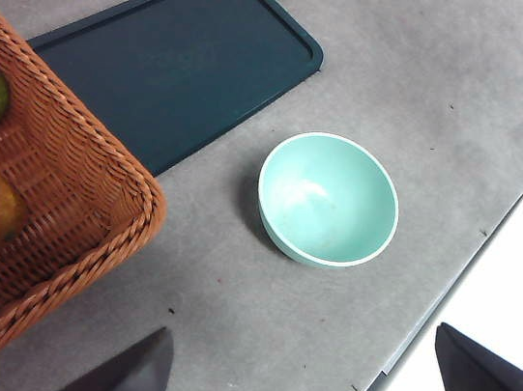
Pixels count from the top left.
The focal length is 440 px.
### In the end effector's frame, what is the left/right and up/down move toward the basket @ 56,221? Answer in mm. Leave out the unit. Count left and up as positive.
[187, -37]

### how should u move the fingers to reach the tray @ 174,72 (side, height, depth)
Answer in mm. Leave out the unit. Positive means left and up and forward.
[126, 67, 339]

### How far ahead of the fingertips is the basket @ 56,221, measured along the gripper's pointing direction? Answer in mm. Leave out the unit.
206

